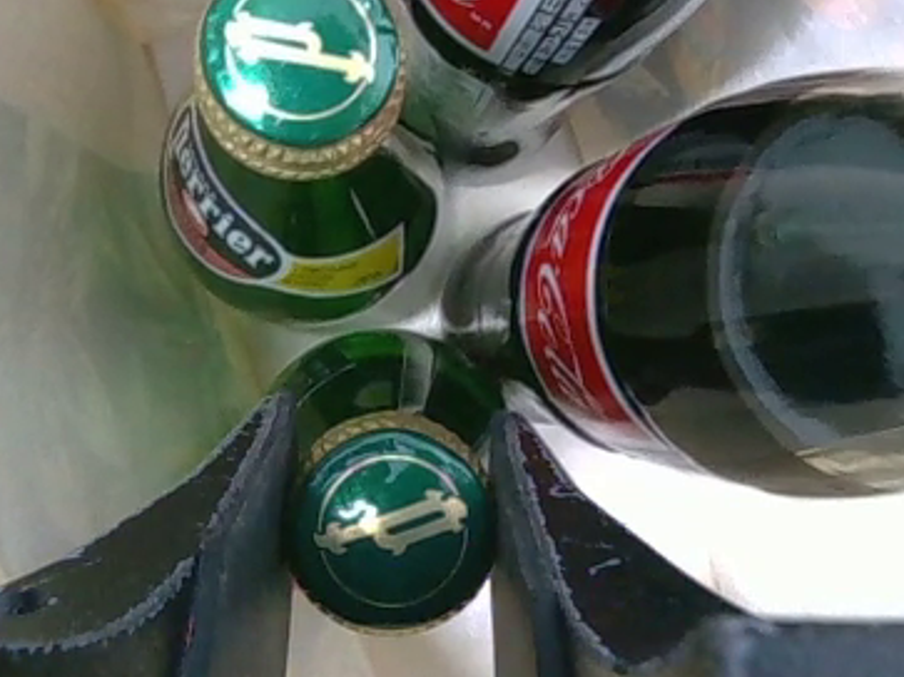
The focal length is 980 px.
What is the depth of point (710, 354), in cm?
12.1
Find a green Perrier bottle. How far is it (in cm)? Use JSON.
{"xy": [387, 513], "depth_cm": 10.0}
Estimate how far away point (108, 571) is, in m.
0.08
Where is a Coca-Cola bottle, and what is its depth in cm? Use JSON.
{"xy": [852, 282], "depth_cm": 10.5}
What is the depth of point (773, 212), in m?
0.12
